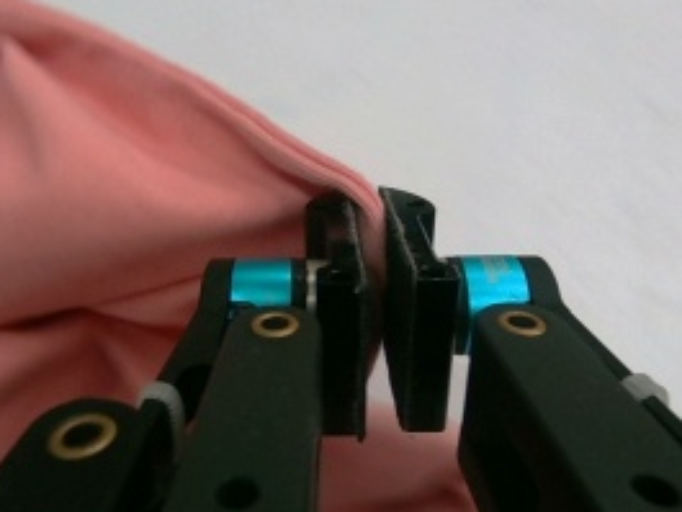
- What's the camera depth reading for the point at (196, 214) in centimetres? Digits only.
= 12.5
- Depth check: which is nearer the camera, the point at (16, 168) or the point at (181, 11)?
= point at (16, 168)
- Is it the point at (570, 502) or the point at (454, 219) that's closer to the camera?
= point at (570, 502)
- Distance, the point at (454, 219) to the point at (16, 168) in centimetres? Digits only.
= 13.5
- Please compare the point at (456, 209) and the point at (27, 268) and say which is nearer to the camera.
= point at (27, 268)
